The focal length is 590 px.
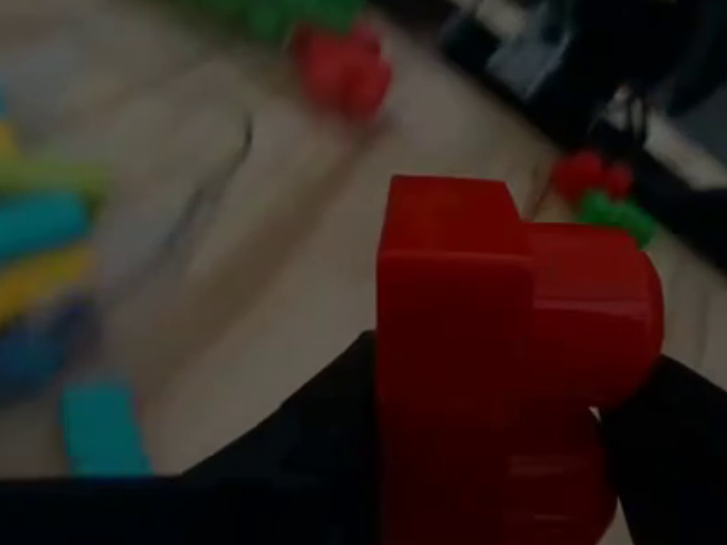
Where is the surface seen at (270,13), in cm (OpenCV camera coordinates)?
(-6.5, -18.5, 43.2)

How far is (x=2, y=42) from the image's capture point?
373mm

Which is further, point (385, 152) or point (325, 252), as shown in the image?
point (385, 152)

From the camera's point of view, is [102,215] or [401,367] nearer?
[401,367]

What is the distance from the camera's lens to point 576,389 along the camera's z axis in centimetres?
8.1

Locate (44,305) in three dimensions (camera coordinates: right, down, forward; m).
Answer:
(-0.139, 0.014, 0.281)

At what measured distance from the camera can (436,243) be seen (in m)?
0.074

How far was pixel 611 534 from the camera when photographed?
0.330 metres

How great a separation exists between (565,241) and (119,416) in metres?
0.233

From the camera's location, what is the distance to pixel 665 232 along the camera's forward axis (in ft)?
1.718

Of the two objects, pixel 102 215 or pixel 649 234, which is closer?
pixel 102 215

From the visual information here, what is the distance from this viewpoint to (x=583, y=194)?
0.478 meters

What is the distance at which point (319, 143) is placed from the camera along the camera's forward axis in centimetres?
42.2

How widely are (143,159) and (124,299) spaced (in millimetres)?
94

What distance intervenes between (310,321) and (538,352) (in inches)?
10.53

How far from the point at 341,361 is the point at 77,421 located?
209mm

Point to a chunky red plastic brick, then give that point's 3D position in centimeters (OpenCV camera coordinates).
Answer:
[500,378], at (1.8, 1.4, 7.6)

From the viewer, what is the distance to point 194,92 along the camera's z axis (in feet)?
1.331
